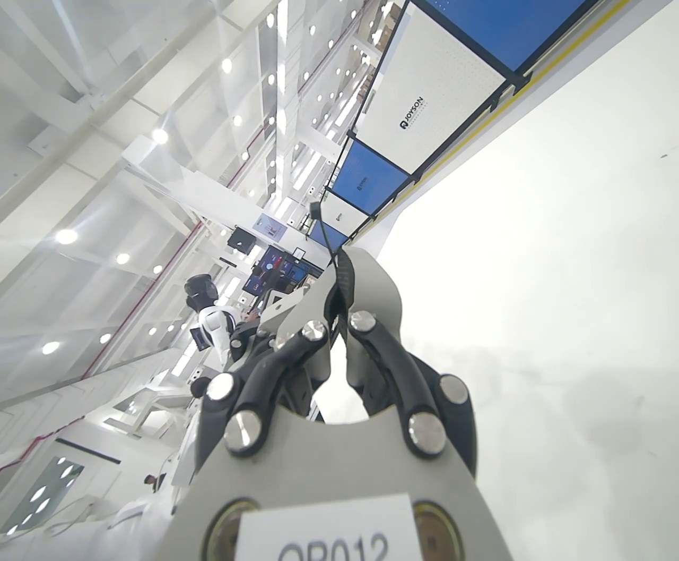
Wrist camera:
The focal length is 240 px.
**Question:** What's the camera's distance to the spot at column 129, row 448? Round it.
**Answer:** 3.9 meters

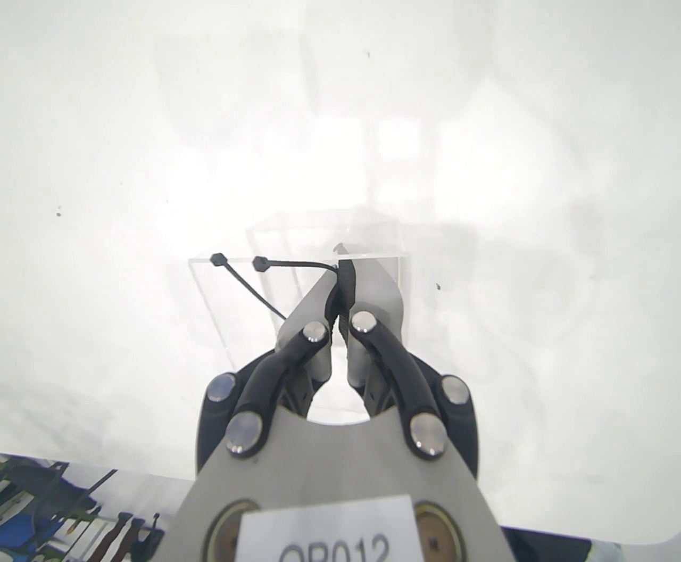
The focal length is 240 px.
**Question:** What's the camera's distance to the spot at column 264, row 159? Round it.
**Answer:** 0.1 meters

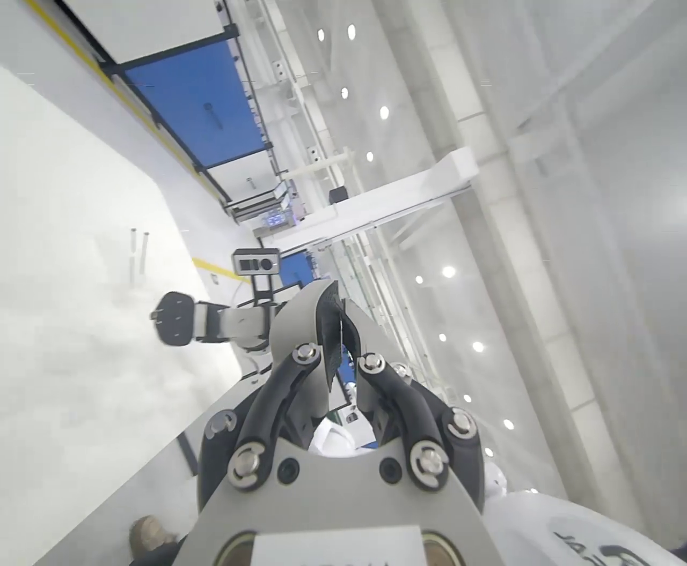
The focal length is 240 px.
**Question:** What's the camera's distance to the spot at column 613, row 134? Round it.
**Answer:** 2.0 meters

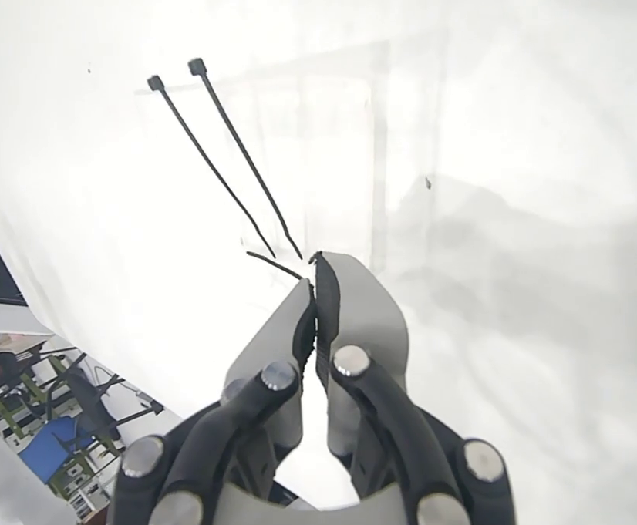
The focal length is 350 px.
**Question:** What's the camera's distance to the spot at column 489, row 182? Round it.
**Answer:** 0.1 meters

